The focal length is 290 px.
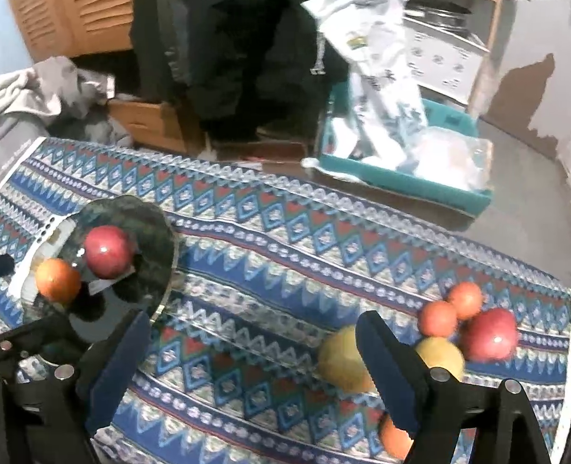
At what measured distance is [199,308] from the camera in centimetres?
29.6

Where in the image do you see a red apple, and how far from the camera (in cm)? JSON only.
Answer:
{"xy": [109, 251], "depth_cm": 28.6}

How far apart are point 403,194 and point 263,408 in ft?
1.349

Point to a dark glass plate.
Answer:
[155,234]

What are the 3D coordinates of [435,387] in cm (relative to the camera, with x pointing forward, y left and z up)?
(6.7, -4.5, -4.4)

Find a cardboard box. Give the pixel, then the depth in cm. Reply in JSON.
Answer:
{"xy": [148, 121], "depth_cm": 84.1}

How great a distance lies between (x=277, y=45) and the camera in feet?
1.711

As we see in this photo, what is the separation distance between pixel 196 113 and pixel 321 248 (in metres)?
0.426

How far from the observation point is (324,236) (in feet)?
1.196

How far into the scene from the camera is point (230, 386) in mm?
257

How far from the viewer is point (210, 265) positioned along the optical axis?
0.327 metres

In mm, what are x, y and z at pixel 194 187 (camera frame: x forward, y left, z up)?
(405, 133, 65)

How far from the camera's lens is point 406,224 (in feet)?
1.192

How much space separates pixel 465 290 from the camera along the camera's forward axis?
0.298 m

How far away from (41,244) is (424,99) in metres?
0.828

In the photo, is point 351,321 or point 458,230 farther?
point 458,230

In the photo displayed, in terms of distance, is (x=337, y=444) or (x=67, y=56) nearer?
(x=337, y=444)

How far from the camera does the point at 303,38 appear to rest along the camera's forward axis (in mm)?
469

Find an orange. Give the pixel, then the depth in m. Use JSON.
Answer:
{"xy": [57, 279], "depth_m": 0.270}

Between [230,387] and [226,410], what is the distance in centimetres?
2.6

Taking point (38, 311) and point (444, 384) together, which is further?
point (38, 311)

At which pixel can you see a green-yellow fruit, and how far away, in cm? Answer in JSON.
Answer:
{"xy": [342, 363], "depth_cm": 23.7}
